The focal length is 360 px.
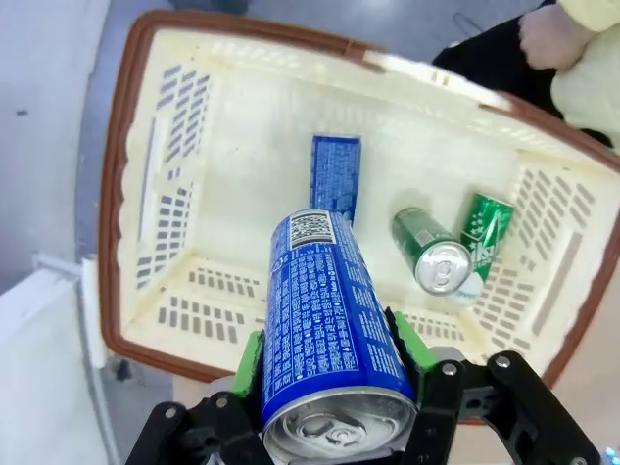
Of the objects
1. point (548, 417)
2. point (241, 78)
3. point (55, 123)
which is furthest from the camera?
point (55, 123)

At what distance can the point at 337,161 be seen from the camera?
0.345 m

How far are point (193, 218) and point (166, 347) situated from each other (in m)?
0.186

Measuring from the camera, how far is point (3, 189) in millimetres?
1441

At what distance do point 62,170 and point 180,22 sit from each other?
1.652 m

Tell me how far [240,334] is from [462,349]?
24.5 centimetres

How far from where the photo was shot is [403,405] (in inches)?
3.96

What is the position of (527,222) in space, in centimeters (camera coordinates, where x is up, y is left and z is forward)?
(1.2, -23.9, 34.0)

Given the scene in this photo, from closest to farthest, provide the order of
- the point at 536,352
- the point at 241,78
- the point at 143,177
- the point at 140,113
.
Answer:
the point at 140,113 < the point at 143,177 < the point at 536,352 < the point at 241,78

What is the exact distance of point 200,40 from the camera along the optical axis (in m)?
0.212

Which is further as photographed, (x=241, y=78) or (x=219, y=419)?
(x=241, y=78)

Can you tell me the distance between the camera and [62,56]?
1.199m

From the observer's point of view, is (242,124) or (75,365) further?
(75,365)

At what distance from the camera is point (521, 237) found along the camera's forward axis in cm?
34.6

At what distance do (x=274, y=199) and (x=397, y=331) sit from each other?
292mm

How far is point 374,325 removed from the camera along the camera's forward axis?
128 millimetres

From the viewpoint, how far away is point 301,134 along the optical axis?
0.386m

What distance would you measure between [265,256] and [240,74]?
0.715ft

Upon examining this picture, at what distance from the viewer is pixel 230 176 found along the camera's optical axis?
0.403 m

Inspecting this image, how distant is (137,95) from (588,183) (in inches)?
14.34

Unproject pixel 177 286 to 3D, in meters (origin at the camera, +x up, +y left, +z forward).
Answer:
(-0.056, 0.139, 0.352)

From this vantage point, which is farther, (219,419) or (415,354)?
(415,354)

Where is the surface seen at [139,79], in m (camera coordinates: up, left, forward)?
(0.096, 0.106, 0.190)
